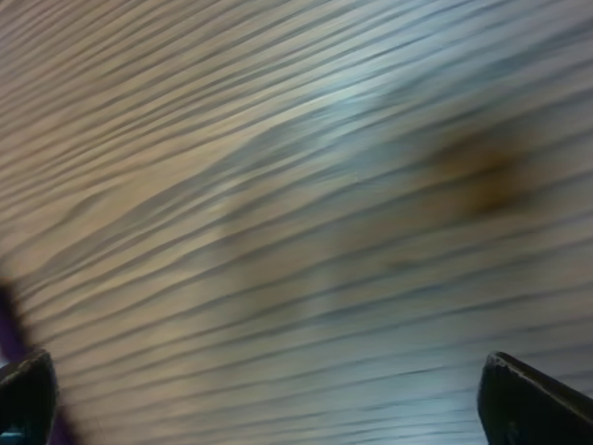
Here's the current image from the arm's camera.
Prompt: Tell me the distance between the camera and the point at (340, 24).
A) 83mm B) 134mm
Response: B

Prompt: Tell me the distance between the camera and the point at (22, 28).
A) 108mm B) 163mm
Response: B

Prompt: Tell me the distance between the camera and the point at (585, 42).
A) 180mm B) 119mm C) 273mm
Response: B

Prompt: Tell me the distance between the camera and the point at (286, 166).
A) 269mm B) 490mm C) 147mm D) 81mm
Response: C

